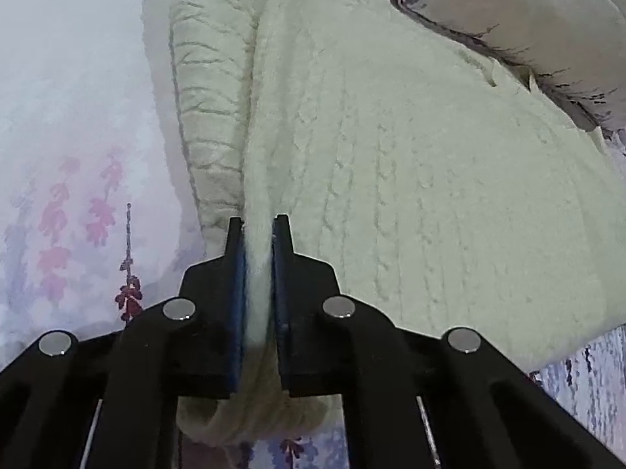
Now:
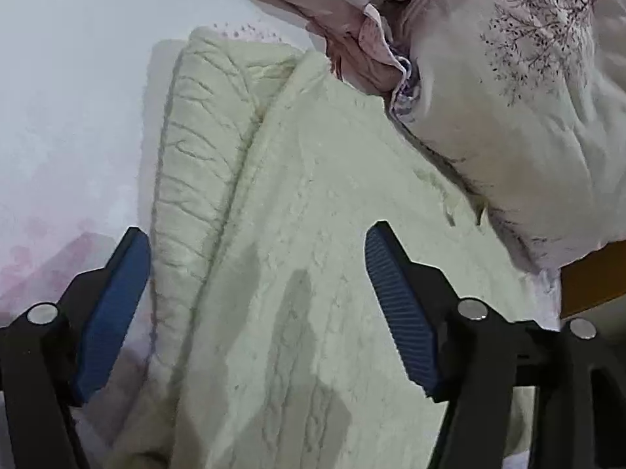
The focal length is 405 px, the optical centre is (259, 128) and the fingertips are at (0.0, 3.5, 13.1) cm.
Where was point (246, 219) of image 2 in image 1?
[268, 102]
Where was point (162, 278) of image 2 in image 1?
[200, 183]
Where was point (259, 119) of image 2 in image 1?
[257, 21]
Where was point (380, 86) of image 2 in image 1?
out of view
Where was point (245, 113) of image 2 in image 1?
[242, 20]
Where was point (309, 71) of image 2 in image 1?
out of view
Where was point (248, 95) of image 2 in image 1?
[240, 4]
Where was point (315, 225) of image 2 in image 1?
[339, 86]
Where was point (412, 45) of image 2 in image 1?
out of view
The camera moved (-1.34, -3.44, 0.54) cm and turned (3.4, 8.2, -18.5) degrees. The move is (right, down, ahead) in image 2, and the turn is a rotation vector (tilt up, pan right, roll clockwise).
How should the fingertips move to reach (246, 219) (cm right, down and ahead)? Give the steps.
Same point in image 1: (268, 102)
Lens distortion: small
Corrected for the turn = (268, 102) rotated by (-3.4, -8.2, 18.5) degrees = (215, 121)
Parallax in y = 121 - 219 = -98 px
Pixels from centre = 121 - 128 = -7 px
Depth = (focal length * move down - pixels from centre * move ahead) / parallax = (405 * (-3.44) - (-7) * 0.54) / (-98) = (-1393.2 - (-3.78)) / (-98) = -1389.42 / (-98) = 14.2 cm
Right of the camera = (x - centre x) * depth / focal length = (246 - 259) * 14.2 / 405 = -0.5 cm
Down from the camera = (y - centre y) * depth / focal length = (219 - 128) * 14.2 / 405 = 3.2 cm
From the fingertips = (right, down, depth) - fingertips = (-0.5, 3.2, 14.2) - (0.0, 3.5, 13.1) = (-0.5, -0.3, 1.1) cm
Would closing now pinch that exact spot? maybe
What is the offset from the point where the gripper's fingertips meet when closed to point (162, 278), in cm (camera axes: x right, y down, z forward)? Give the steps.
Same point in image 1: (200, 183)
Lens distortion: too large to triangulate
Depth by eye ~ 12.0 cm
Right of the camera ~ -3.1 cm
Down from the camera ~ 4.8 cm
From the fingertips = (right, down, depth) - fingertips = (-3.1, 4.8, 12.0) - (0.0, 3.5, 13.1) = (-3.1, 1.3, -1.1) cm
Would closing now pinch that exact spot? maybe
